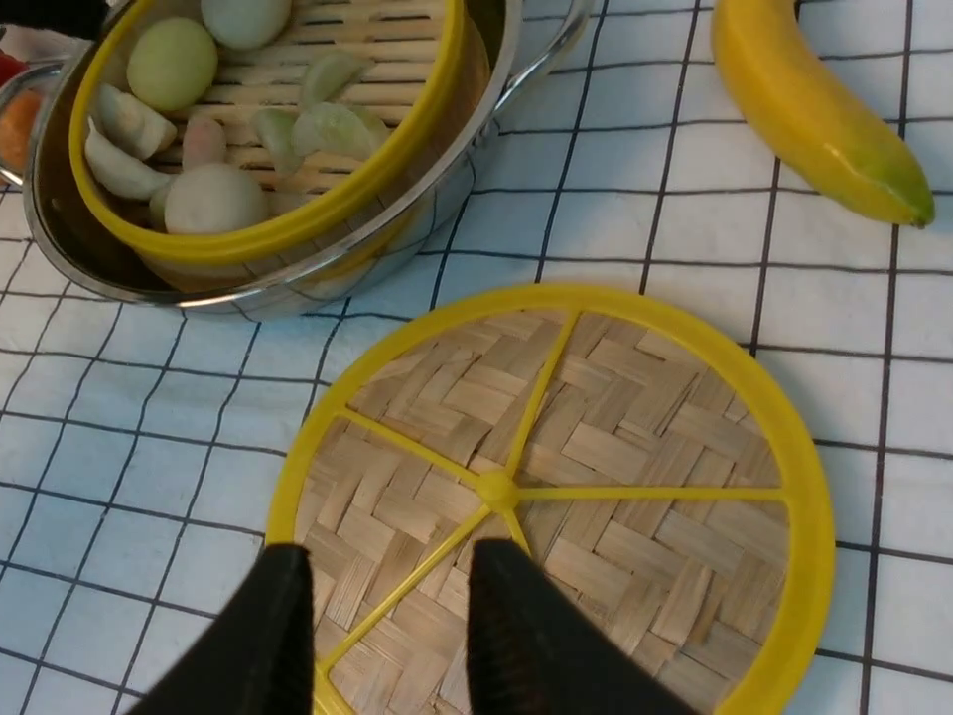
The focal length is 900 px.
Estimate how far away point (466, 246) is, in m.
0.45
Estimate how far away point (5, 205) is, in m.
0.60
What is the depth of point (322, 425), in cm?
40.9
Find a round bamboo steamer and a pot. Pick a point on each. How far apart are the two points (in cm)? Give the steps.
Round bamboo steamer: at (560, 423), depth ≈ 36.1 cm
Pot: at (83, 251), depth ≈ 46.6 cm
Gap in the image plane ≈ 23.8 cm
Depth gap = 46.6 - 36.1 = 10.5 cm
Distance = sqrt(gap in the image plane^2 + depth gap^2) = sqrt(23.8^2 + 10.5^2) = 26.0 cm
